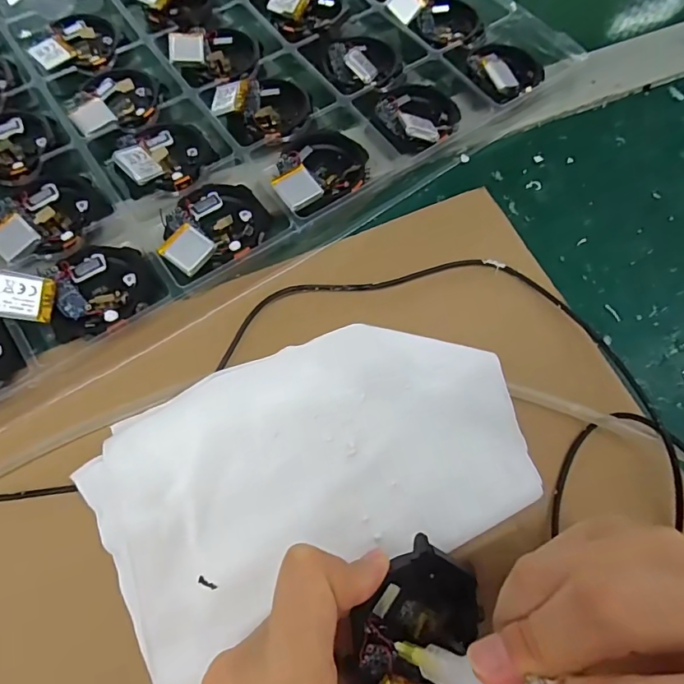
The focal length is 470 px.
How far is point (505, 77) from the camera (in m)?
0.296
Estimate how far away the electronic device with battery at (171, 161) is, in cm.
26.6
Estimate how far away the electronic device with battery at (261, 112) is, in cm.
28.3
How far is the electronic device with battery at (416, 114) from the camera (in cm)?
28.4
